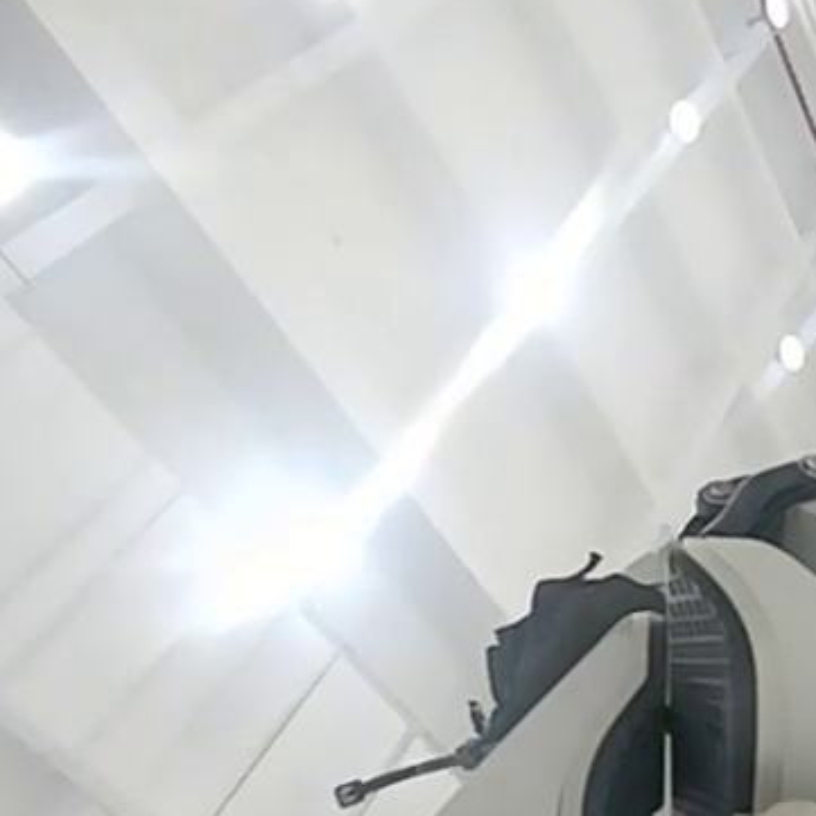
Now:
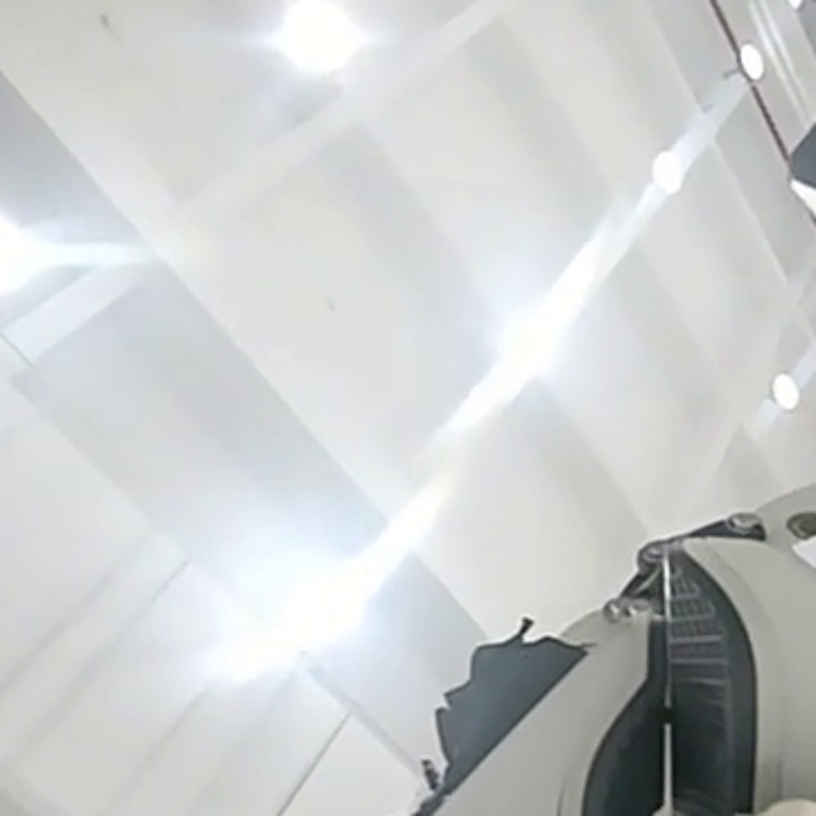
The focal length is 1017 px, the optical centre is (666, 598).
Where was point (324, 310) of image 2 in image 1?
[329, 244]
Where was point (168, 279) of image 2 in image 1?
[170, 201]
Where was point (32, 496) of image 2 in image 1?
[25, 417]
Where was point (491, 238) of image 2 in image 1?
[502, 179]
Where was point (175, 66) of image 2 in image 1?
out of view
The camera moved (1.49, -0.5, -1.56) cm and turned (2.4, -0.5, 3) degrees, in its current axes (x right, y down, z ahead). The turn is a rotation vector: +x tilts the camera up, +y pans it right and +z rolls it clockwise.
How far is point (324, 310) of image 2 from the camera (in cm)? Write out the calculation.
In image 1: (329, 244)
Lens distortion: small
Corrected for the turn = (329, 244) rotated by (-2.4, 0.5, -3) degrees = (327, 310)
Shift in x = 327 - 324 = 3 px, too small to triangulate
Estimated depth ≈ 534.6 cm
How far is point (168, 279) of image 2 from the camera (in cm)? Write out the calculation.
In image 1: (170, 201)
Lens distortion: small
Corrected for the turn = (170, 201) rotated by (-2.4, 0.5, -3) degrees = (170, 276)
Shift in y = 276 - 279 = -3 px, too small to triangulate
Estimated depth ≈ 490.2 cm
